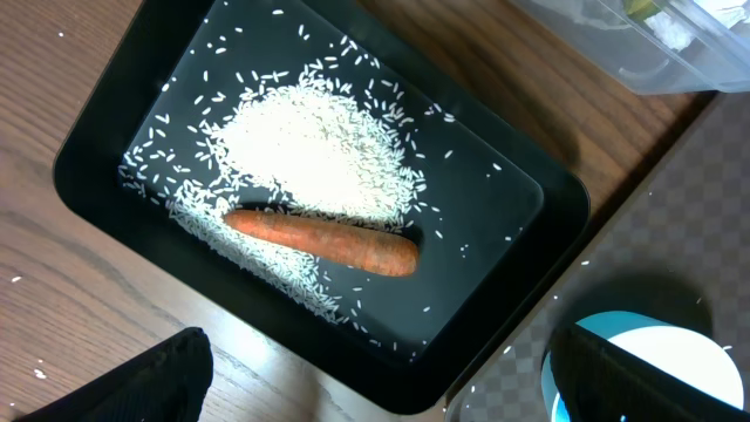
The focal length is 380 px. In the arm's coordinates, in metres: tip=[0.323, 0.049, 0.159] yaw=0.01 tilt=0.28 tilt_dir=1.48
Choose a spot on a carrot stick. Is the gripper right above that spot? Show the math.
Carrot stick: at (379, 252)
Where the gripper would land: (369, 218)
Gap right in the picture ≈ 0.005 m
Gap up in the picture ≈ -0.018 m
Picture right, in the arm's axes = (cos(yaw), sin(yaw)) = (cos(0.01), sin(0.01)) = (1.000, 0.010)
Picture up, in the arm's axes = (-sin(yaw), cos(yaw)) = (-0.010, 1.000)
Move = gap right × picture right + gap up × picture up = 0.005 × (1.000, 0.010) + (-0.018) × (-0.010, 1.000) = (0.005, -0.018) m
Goal = tip + move = (0.323, 0.049) + (0.005, -0.018) = (0.328, 0.031) m
Length of the move = √(0.005² + (-0.018)²) = 0.019 m
Lined up (within 0.02 m)? 0.019 < 0.02, so yes
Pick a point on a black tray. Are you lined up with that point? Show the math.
Black tray: at (481, 288)
Where the gripper would land: (369, 218)
Gap right in the picture ≈ 0.078 m
Gap up in the picture ≈ -0.050 m
Picture right, in the arm's axes = (cos(yaw), sin(yaw)) = (cos(0.01), sin(0.01)) = (1.000, 0.010)
Picture up, in the arm's axes = (-sin(yaw), cos(yaw)) = (-0.010, 1.000)
Move = gap right × picture right + gap up × picture up = 0.078 × (1.000, 0.010) + (-0.050) × (-0.010, 1.000) = (0.079, -0.049) m
Goal = tip + move = (0.323, 0.049) + (0.079, -0.049) = (0.402, 0.000) m
Length of the move = √(0.079² + (-0.049)²) = 0.093 m
Lined up (within 0.02 m)? 0.093 ≥ 0.02, so no
